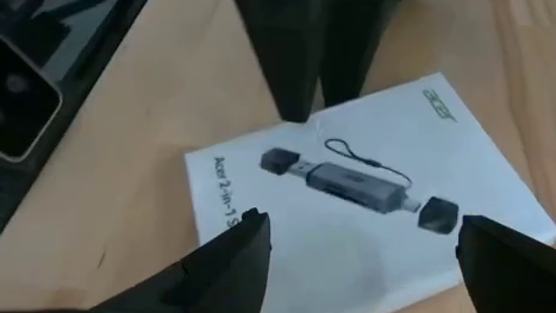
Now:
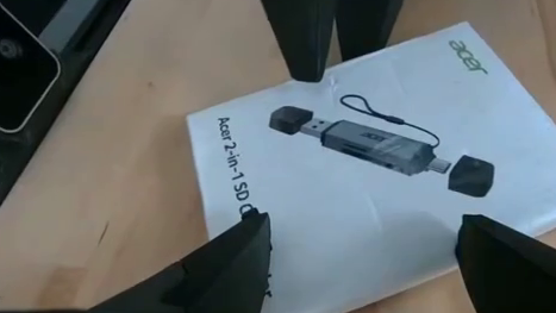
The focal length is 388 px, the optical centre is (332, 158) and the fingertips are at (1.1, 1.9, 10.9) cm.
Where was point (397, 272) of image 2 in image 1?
[370, 303]
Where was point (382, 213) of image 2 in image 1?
[359, 249]
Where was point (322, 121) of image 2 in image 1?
[307, 163]
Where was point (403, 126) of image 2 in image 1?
[379, 169]
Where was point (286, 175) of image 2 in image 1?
[273, 213]
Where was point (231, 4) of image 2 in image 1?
[222, 40]
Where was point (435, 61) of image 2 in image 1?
[409, 108]
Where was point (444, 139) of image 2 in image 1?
[416, 181]
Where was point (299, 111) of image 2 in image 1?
[287, 153]
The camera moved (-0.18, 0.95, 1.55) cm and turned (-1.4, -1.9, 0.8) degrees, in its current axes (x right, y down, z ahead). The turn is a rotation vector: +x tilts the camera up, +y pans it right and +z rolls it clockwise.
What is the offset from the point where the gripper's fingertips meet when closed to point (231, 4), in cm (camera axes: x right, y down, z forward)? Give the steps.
Same point in image 1: (222, 40)
Lens distortion: small
Corrected for the turn = (222, 40) rotated by (1.4, 1.9, -0.8) degrees = (233, 32)
Parallax in y = 32 - 4 = 28 px
Pixels from centre = 32 - 158 = -126 px
Depth = (focal length * move down - pixels from centre * move ahead) / parallax = (388 * 0.95 - (-126) * 1.55) / 28 = (368.6 - (-195.3)) / 28 = 563.9 / 28 = 20.1 cm
Right of the camera = (x - centre x) * depth / focal length = (231 - 332) * 20.1 / 388 = -5.2 cm
Down from the camera = (y - centre y) * depth / focal length = (4 - 158) * 20.1 / 388 = -8.0 cm
From the fingertips = (right, down, depth) - fingertips = (-5.2, -8.0, 20.1) - (1.1, 1.9, 10.9) = (-6.3, -9.9, 9.2) cm
If I closed now, would that point be between the fingertips? no
